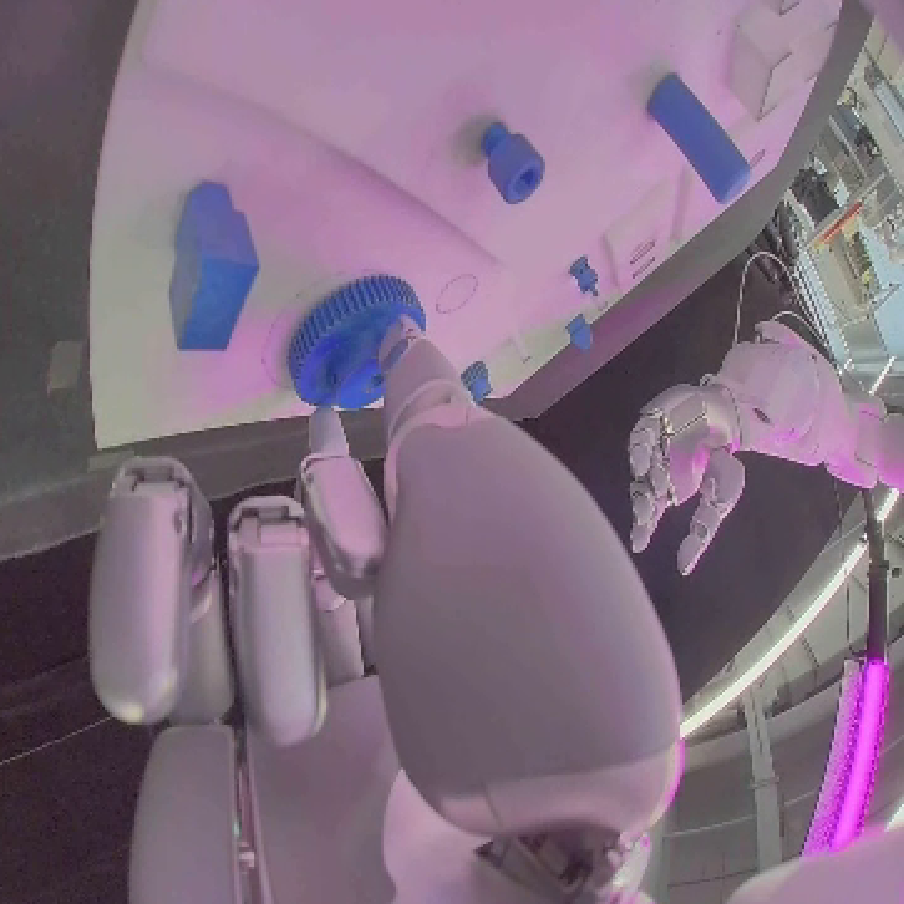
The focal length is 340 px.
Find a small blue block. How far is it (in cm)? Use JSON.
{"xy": [217, 262], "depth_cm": 5.1}
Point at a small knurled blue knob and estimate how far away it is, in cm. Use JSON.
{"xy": [516, 168], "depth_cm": 6.6}
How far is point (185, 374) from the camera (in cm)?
10.0
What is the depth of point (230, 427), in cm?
15.3
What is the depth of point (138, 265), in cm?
5.9
